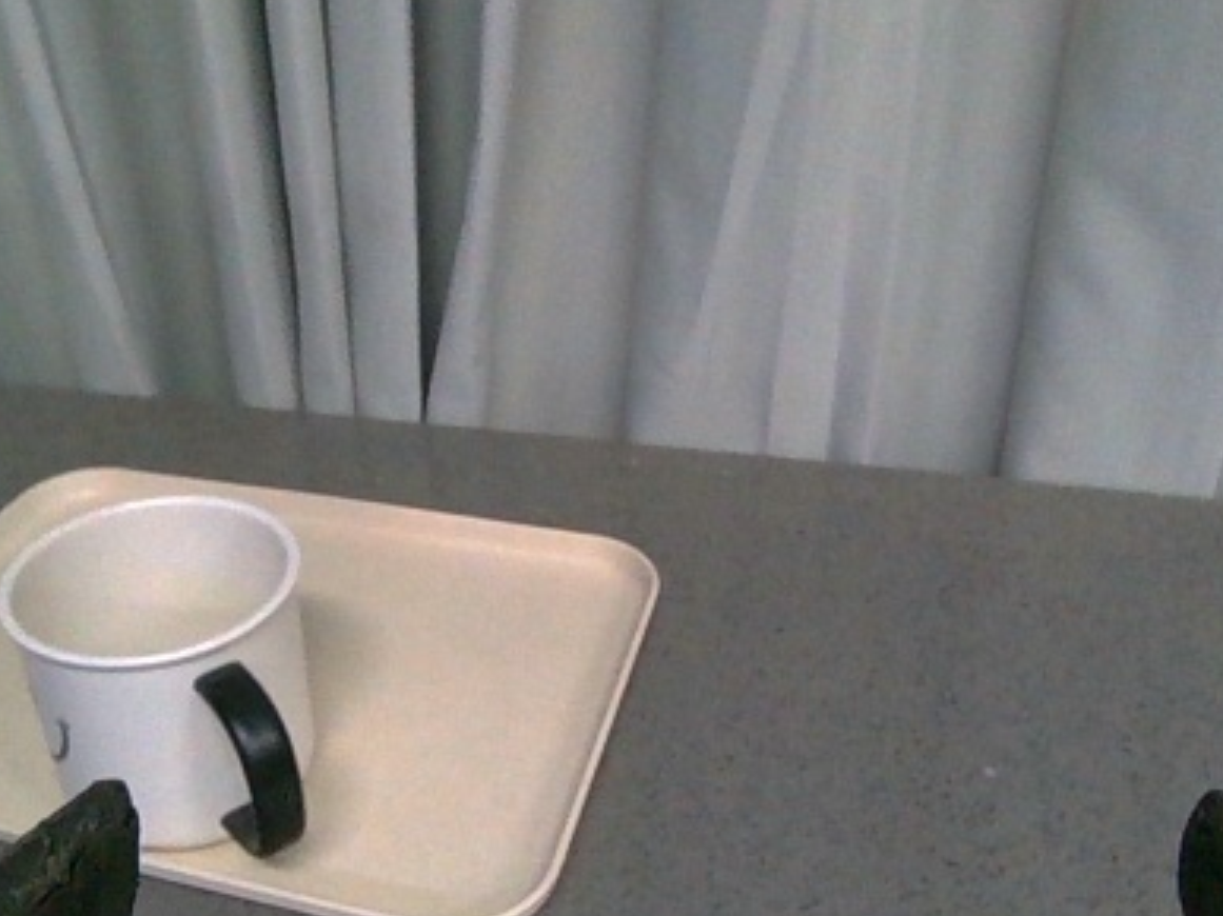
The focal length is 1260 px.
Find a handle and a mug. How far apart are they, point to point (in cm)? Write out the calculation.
Handle: pixel (263, 825), depth ≈ 37.9 cm
Mug: pixel (153, 614), depth ≈ 46.0 cm
Gap across the image ≈ 8.4 cm
Depth gap = 46.0 - 37.9 = 8.1 cm
Distance = sqrt(gap across the image^2 + depth gap^2) = sqrt(8.4^2 + 8.1^2) = 11.7 cm
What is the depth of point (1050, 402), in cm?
59.9
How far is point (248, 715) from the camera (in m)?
0.372
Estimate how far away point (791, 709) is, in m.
0.483
